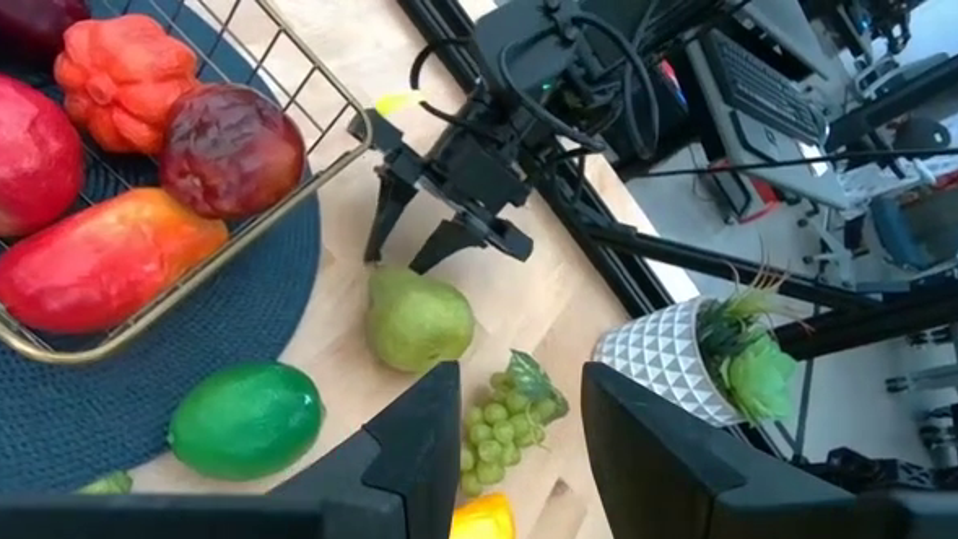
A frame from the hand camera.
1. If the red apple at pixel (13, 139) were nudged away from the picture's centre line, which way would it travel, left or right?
left
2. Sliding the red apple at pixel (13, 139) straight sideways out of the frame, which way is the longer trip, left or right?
right
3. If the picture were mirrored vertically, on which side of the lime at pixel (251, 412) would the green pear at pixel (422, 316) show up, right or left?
right
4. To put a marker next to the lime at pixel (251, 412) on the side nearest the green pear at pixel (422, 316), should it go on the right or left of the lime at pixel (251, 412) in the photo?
right
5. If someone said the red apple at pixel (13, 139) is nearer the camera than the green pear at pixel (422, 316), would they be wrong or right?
right
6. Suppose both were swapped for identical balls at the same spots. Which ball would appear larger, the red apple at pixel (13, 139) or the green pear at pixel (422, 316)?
the red apple
